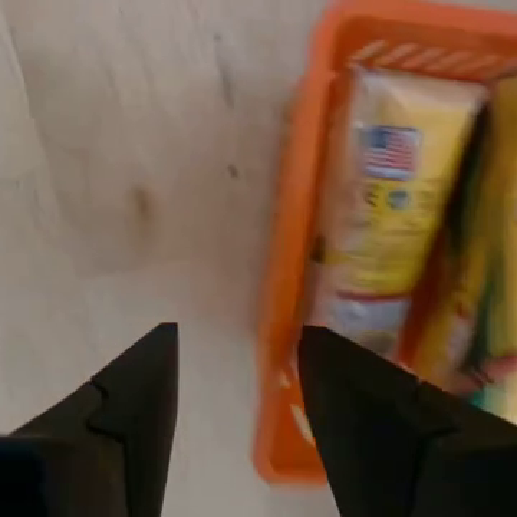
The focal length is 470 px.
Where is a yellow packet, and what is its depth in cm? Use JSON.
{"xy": [401, 138], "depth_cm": 11.1}
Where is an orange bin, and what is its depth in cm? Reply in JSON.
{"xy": [450, 42], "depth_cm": 10.6}
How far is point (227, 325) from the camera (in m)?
0.169
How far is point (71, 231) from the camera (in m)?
0.151
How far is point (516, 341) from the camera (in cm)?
11.3
